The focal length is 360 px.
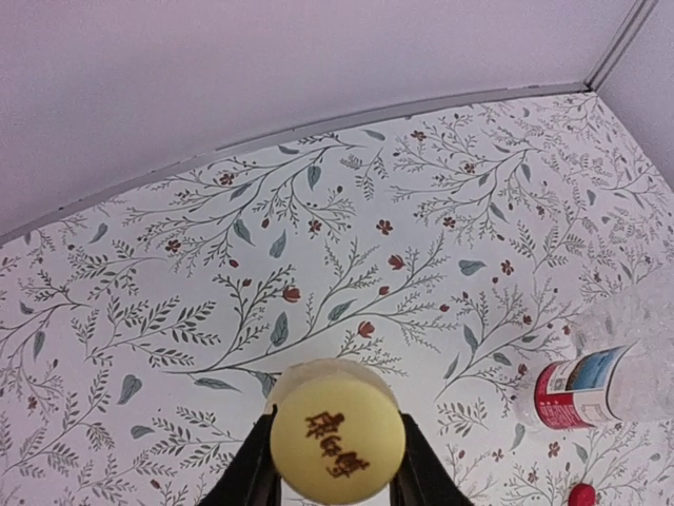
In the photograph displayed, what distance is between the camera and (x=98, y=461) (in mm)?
233

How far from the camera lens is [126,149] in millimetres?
334

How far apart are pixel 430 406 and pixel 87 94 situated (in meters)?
0.420

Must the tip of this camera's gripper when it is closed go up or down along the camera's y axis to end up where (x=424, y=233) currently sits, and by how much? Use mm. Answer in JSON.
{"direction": "up", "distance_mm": 67}

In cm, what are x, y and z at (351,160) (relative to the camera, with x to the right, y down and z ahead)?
(2.0, -9.9, 39.7)

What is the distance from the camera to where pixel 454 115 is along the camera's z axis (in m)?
0.453

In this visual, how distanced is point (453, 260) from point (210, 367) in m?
0.255

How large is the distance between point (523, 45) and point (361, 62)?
0.944ft

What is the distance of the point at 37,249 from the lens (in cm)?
31.1

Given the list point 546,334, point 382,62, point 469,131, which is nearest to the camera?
point 546,334

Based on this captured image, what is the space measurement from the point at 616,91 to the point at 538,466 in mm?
749

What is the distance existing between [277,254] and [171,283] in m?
0.106

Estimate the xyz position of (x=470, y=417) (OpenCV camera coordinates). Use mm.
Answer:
(124, 154, 285)

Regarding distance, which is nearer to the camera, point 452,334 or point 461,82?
point 452,334

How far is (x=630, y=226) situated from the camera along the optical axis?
0.412 meters

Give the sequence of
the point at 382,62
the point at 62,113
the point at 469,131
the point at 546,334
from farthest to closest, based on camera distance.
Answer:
the point at 469,131
the point at 382,62
the point at 546,334
the point at 62,113

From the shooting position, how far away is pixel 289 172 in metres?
0.381

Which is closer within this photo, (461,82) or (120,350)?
(120,350)

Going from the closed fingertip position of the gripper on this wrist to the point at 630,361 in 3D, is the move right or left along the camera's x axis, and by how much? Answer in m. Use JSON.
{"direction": "right", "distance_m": 0.199}

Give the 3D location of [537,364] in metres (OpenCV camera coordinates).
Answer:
(0.207, 0.117, 0.312)

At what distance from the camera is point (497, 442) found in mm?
276

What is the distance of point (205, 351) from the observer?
291 millimetres

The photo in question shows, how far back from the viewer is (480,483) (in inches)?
10.16

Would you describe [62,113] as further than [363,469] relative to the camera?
Yes

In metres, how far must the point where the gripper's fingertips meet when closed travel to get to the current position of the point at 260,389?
0.210

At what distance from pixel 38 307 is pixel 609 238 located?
2.294ft

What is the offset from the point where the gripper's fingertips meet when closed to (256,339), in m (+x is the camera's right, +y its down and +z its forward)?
(-0.067, 0.028, 0.207)
